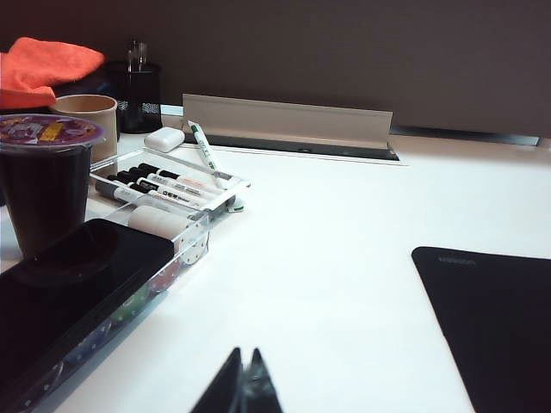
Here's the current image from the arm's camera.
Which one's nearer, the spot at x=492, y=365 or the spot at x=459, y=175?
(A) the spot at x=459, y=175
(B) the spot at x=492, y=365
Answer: (B) the spot at x=492, y=365
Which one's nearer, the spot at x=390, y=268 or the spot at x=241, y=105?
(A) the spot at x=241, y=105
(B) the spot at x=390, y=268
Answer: (B) the spot at x=390, y=268
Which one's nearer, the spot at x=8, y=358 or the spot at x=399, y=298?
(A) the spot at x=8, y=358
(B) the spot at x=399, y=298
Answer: (A) the spot at x=8, y=358
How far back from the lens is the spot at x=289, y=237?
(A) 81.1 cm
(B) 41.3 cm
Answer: (B) 41.3 cm
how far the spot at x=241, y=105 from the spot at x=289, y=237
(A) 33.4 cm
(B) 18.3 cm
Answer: (A) 33.4 cm
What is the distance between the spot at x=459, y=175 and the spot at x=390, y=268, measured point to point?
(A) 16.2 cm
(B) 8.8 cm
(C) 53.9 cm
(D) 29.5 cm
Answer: (D) 29.5 cm
